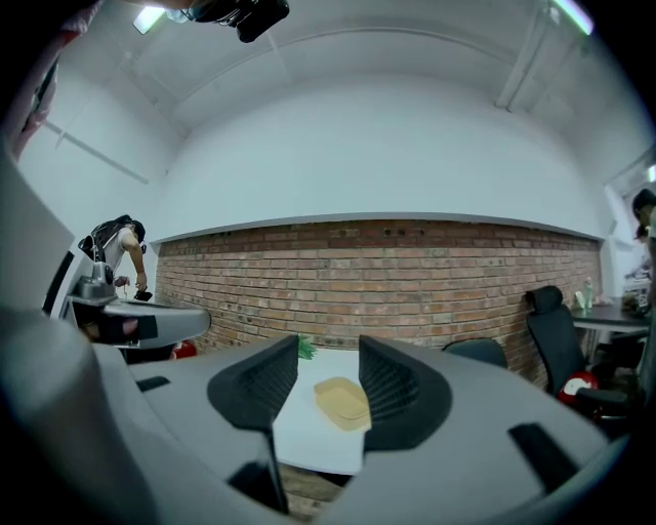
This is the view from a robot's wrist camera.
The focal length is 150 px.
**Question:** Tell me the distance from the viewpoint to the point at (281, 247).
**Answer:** The point at (281, 247) sits 0.886 m from the camera.

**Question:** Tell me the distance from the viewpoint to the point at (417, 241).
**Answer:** The point at (417, 241) sits 0.744 m from the camera.

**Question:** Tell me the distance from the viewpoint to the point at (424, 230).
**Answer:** The point at (424, 230) sits 0.744 m from the camera.

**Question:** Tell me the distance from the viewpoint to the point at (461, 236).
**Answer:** The point at (461, 236) sits 0.696 m from the camera.

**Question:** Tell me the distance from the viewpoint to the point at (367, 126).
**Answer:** The point at (367, 126) sits 0.754 m from the camera.

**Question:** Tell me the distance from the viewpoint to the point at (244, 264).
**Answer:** The point at (244, 264) sits 0.921 m from the camera.

